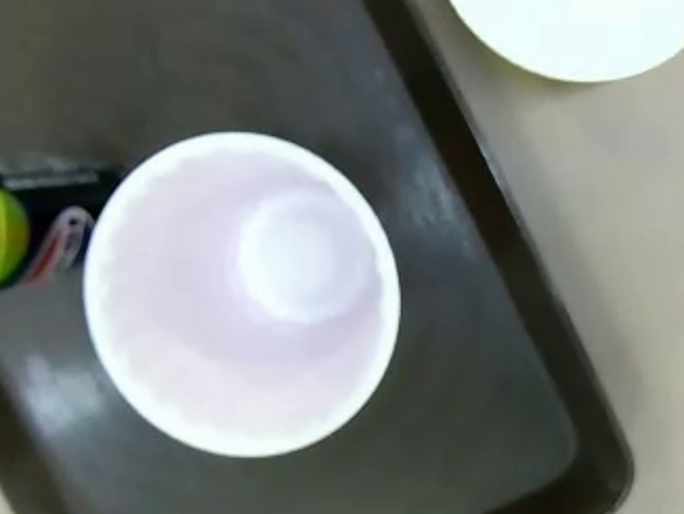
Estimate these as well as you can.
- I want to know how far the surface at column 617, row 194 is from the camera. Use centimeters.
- About 31.2 cm from the camera.
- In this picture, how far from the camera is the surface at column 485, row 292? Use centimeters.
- I'd estimate 32.4 cm.
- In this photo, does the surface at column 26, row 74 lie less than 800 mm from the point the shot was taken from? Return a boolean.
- true
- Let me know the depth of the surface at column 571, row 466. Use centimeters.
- It's 32.9 cm away.
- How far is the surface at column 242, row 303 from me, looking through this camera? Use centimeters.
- About 33.2 cm.
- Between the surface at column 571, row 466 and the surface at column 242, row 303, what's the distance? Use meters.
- Around 0.166 m, point to point.
